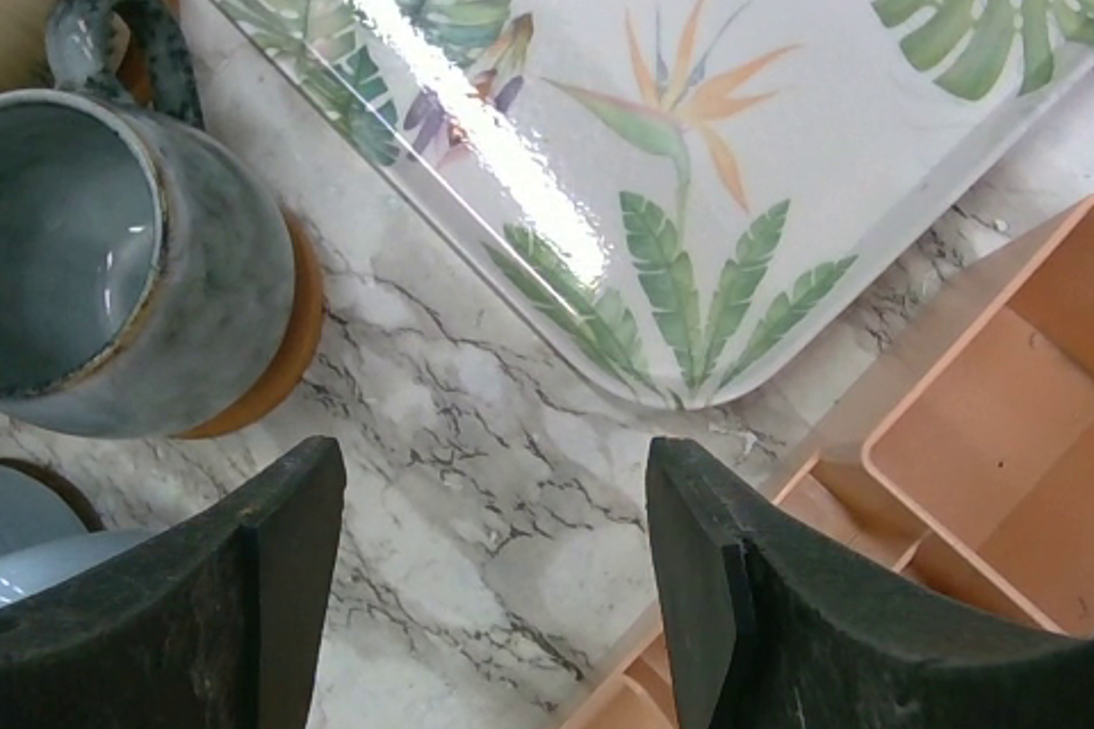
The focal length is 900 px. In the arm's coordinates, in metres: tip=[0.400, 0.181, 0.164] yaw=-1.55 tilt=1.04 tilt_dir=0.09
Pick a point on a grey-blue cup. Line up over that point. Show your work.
Grey-blue cup: pixel (87, 260)
Going straight down, the gripper lands at: (557, 468)
Error right in the picture ≈ -0.149 m
Error up in the picture ≈ 0.067 m
Picture right, in the arm's axes = (cos(yaw), sin(yaw)) = (cos(-1.55), sin(-1.55)) = (0.021, -1.000)
Picture up, in the arm's axes = (-sin(yaw), cos(yaw)) = (1.000, 0.021)
Move = error right · picture right + error up · picture up = -0.149 · (0.021, -1.000) + 0.067 · (1.000, 0.021) = (0.064, 0.150) m
Target = tip + move = (0.400, 0.181) + (0.064, 0.150) = (0.464, 0.331) m
Distance to move = √(0.064² + 0.150²) = 0.163 m
Lined up to begin with (within 0.02 m)? 0.163 ≥ 0.02, so no
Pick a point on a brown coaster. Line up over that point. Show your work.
Brown coaster: pixel (281, 379)
Going straight down, the gripper lands at: (557, 468)
Error right in the picture ≈ -0.089 m
Error up in the picture ≈ 0.030 m
Picture right, in the arm's axes = (cos(yaw), sin(yaw)) = (cos(-1.55), sin(-1.55)) = (0.021, -1.000)
Picture up, in the arm's axes = (-sin(yaw), cos(yaw)) = (1.000, 0.021)
Move = error right · picture right + error up · picture up = -0.089 · (0.021, -1.000) + 0.030 · (1.000, 0.021) = (0.028, 0.090) m
Target = tip + move = (0.400, 0.181) + (0.028, 0.090) = (0.428, 0.271) m
Distance to move = √(0.028² + 0.090²) = 0.094 m
Lined up to begin with (within 0.02 m)? 0.094 ≥ 0.02, so no
